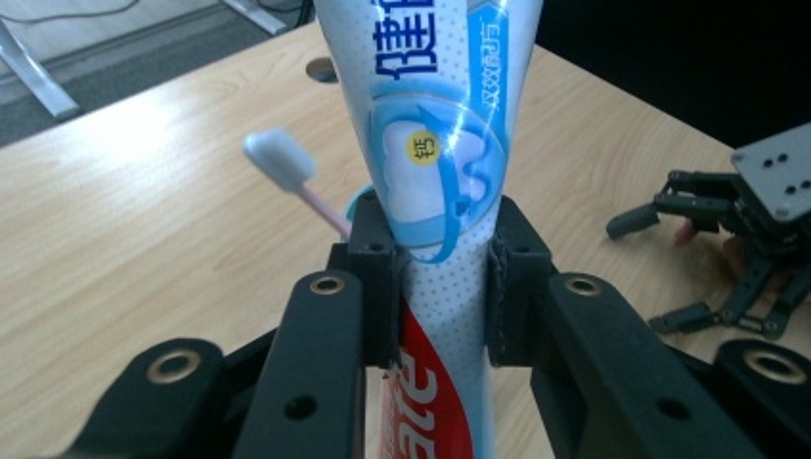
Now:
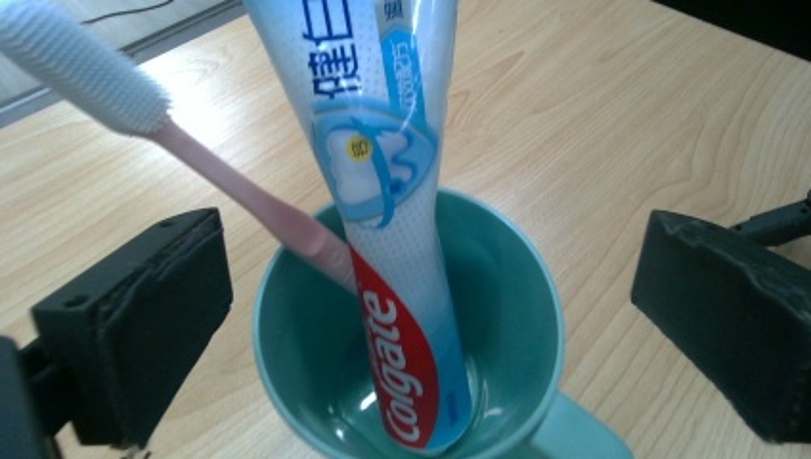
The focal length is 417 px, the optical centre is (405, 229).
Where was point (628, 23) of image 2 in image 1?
[551, 77]
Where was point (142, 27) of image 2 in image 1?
[93, 32]
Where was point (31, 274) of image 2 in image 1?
[108, 242]
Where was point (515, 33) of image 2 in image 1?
hidden
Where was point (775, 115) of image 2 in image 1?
[645, 149]
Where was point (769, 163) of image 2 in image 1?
[640, 180]
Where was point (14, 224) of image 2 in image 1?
[85, 205]
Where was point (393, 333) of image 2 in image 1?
moved
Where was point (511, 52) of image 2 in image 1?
hidden
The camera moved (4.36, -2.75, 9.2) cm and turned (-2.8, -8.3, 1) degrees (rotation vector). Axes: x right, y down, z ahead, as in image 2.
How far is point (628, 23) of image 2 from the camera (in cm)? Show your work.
Same point in image 1: (551, 77)
Lens distortion: small
With the camera's turn undone = (551, 77) rotated by (2.8, 8.3, -1) degrees = (624, 39)
Shift in y = 39 - 23 = 16 px
Pixels from centre = 39 - 229 = -190 px
Depth = (focal length · move down - pixels from centre · move ahead) / shift = (417 · (-2.75) - (-190) · 9.2) / 16 = (-1146.75 - (-1748)) / 16 = 601.25 / 16 = 37.6 cm
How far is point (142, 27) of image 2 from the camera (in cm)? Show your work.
Same point in image 1: (93, 32)
Lens distortion: small
With the camera's turn undone = (93, 32) rotated by (2.8, 8.3, -1) degrees = (170, 30)
Shift in x = 170 - 142 = 28 px
Pixels from centre = 170 - 405 = -235 px
Depth = (focal length · move right - pixels from centre · move ahead) / shift = (417 · 4.36 - (-235) · 9.2) / 28 = (1818.12 - (-2162)) / 28 = 3980.12 / 28 = 142.1 cm
